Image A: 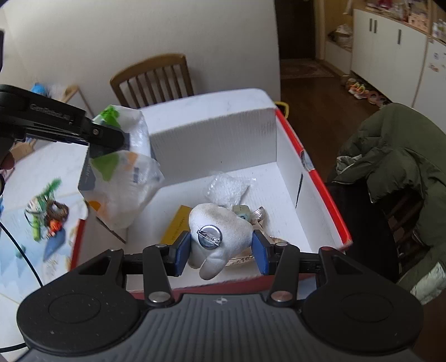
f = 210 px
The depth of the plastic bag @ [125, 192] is 176 millimeters.
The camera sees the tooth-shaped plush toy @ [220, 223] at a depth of 136 millimeters.
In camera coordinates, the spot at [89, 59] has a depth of 901 millimeters.
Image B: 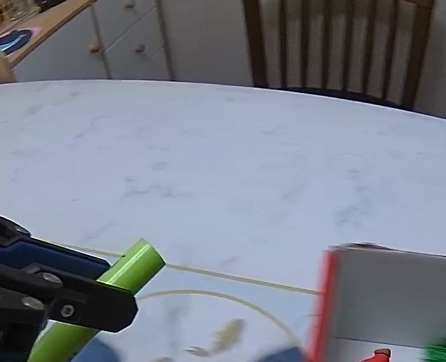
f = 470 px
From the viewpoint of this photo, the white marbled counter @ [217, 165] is 535 millimeters away.
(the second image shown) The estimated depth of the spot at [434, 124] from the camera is 547 millimeters.
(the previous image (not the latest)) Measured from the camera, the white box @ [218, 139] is 305 millimeters away.
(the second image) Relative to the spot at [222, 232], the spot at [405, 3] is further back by 549 millimeters.
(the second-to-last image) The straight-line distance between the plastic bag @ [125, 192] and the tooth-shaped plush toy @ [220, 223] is 96 millimeters.
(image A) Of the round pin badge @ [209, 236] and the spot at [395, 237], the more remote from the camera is the spot at [395, 237].
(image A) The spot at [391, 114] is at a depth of 411 millimeters.
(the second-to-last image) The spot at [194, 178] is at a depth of 356 millimeters.
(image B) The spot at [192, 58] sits 1425 millimeters from the camera.
